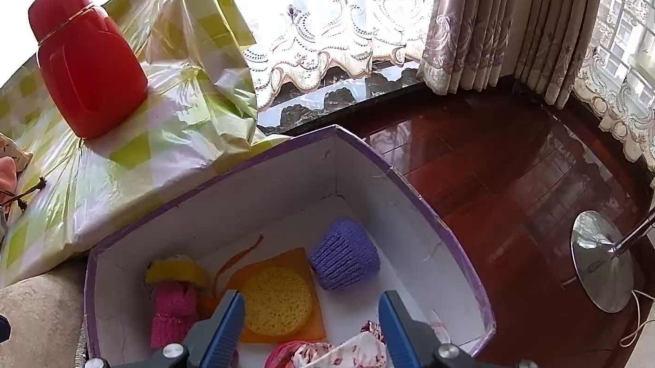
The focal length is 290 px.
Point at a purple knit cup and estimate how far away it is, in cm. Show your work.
Location: (345, 255)
Opposite edges: (312, 268), (372, 241)
Span in the image = sqrt((372 - 312)^2 + (268 - 241)^2) = 66 px
True span ≈ 6.4 cm
Depth = focal length * true span / span in the image = 290 * 6.4 / 66 = 28.1 cm
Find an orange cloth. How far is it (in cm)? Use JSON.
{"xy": [278, 299], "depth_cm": 29.0}
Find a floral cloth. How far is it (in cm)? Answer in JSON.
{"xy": [345, 364], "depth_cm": 22.2}
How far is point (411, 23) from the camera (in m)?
0.909
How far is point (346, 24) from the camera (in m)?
0.833
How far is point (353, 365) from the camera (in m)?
0.222
